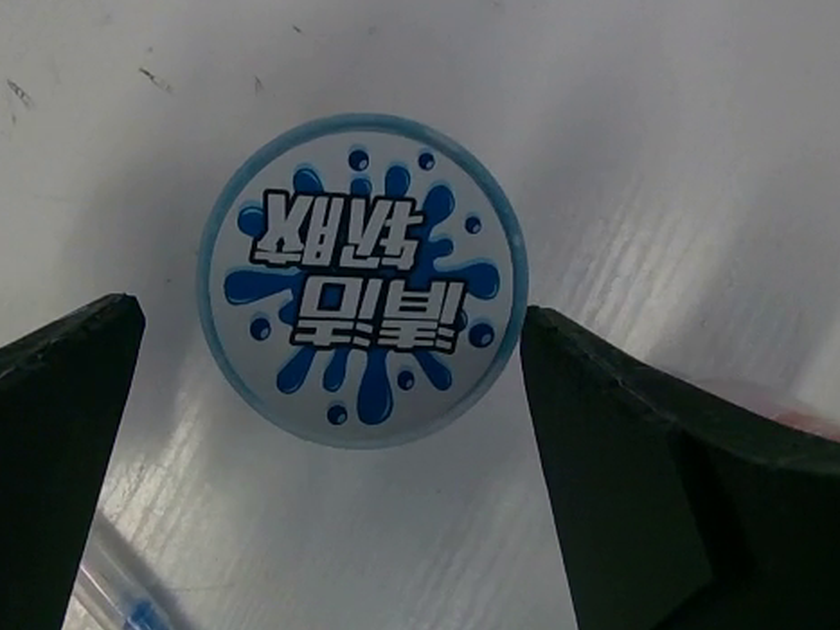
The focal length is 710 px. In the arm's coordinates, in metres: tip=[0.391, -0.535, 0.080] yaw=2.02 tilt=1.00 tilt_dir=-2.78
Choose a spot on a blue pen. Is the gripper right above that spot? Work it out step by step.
Blue pen: at (108, 589)
Where the gripper would land: (325, 319)
Offset right in the image ≈ -0.053 m
Offset up in the image ≈ -0.073 m
Image right, in the arm's axes = (cos(yaw), sin(yaw)) = (cos(2.02), sin(2.02)) = (-0.434, 0.901)
Image up, in the arm's axes = (-sin(yaw), cos(yaw)) = (-0.901, -0.434)
Move = offset right · image right + offset up · image up = -0.053 · (-0.434, 0.901) + (-0.073) · (-0.901, -0.434) = (0.089, -0.016) m
Target = tip + move = (0.391, -0.535) + (0.089, -0.016) = (0.480, -0.551) m
Distance to move = √(0.089² + (-0.016)²) = 0.090 m
Lined up (within 0.02 m)? 0.090 ≥ 0.02, so no
